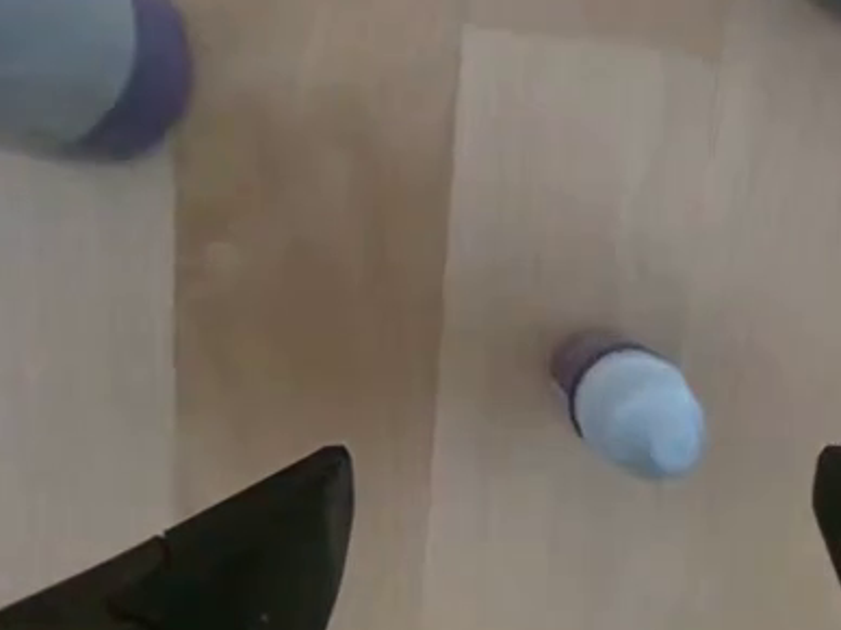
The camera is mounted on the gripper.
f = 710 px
Operator: The purple-topped bottle near (46, 70) within 0.2 m of the fingers' ends?
Robot: Yes
